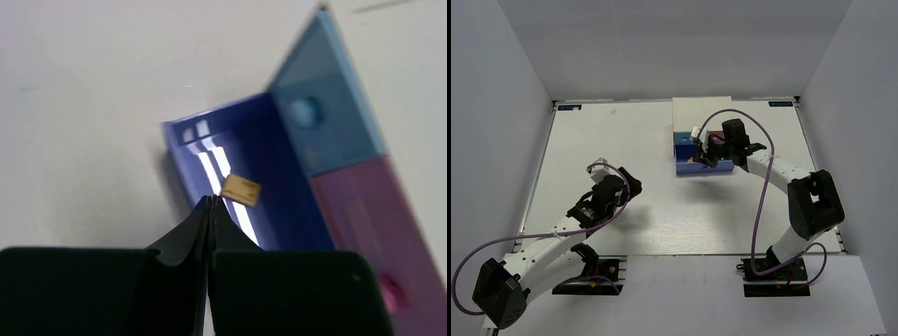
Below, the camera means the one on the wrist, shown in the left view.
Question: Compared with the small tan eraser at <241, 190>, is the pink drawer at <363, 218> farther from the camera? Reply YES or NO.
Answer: NO

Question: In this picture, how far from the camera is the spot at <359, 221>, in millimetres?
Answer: 156 mm

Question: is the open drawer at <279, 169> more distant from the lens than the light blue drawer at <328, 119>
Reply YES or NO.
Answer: YES

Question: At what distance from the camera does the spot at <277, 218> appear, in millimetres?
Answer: 267 mm

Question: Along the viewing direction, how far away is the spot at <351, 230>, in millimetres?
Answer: 167 mm

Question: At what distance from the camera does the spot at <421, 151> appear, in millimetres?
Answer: 124 mm

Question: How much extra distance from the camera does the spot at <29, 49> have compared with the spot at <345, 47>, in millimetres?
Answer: 133 mm

